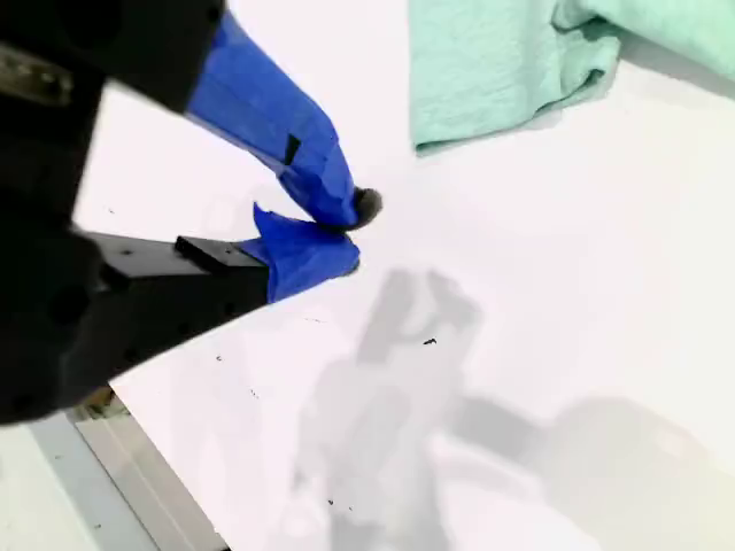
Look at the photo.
From the viewpoint, point (74, 513) is farther than point (645, 198) by approximately 4.4 inches.
Seen from the camera, point (495, 465) lies at a depth of 6.0 inches.
From the viewpoint of this photo, point (404, 341) is 7.1 inches away.
Out of point (110, 468) and point (312, 330), the one further from the camera is point (110, 468).
The z-distance from the camera to point (153, 394) is 10.2 inches.
